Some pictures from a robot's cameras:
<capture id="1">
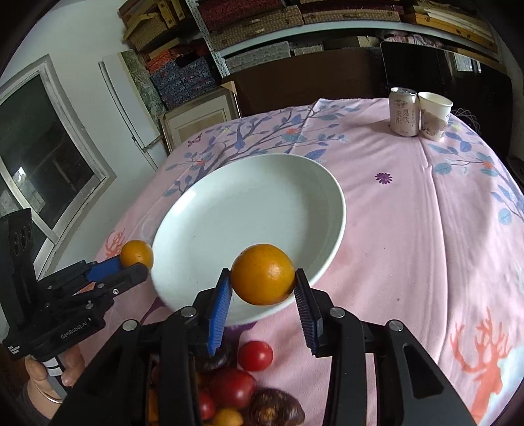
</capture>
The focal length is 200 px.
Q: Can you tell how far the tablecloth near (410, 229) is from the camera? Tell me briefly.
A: Its depth is about 18.3 centimeters.
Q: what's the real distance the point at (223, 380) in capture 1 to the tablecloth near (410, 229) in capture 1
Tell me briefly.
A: roughly 23.5 centimeters
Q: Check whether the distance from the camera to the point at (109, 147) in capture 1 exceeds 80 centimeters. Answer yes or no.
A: Yes
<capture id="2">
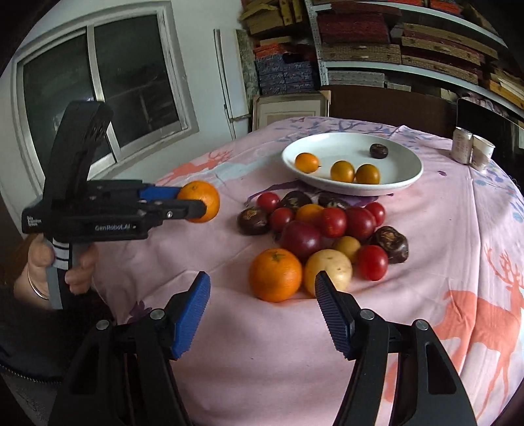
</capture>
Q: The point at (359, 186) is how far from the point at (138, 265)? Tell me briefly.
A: Roughly 28.9 centimeters in a straight line.
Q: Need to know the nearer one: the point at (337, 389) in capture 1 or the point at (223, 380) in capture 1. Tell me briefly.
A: That's the point at (337, 389) in capture 1.
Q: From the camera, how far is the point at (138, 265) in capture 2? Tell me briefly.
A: 21.0 centimeters from the camera.
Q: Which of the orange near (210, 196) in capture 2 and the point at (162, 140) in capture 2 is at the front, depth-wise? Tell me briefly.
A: The closer one is the orange near (210, 196) in capture 2.
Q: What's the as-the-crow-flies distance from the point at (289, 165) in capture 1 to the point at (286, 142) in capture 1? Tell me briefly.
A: I'd say 14.4 centimeters.
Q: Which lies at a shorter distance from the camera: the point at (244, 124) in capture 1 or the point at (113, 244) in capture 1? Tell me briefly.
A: The point at (113, 244) in capture 1 sits closer.
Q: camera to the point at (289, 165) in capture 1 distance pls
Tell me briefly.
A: Around 28.3 centimeters.
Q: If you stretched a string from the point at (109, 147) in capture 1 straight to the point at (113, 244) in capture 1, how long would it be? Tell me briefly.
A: Roughly 107.2 centimeters in a straight line.
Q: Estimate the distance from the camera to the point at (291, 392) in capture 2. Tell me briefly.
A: It's roughly 9.5 centimeters from the lens.
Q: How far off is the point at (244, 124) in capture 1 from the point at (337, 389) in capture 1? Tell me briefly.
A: approx 60.6 centimeters
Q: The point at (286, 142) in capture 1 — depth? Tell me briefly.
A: Somewhere near 39.7 centimeters.
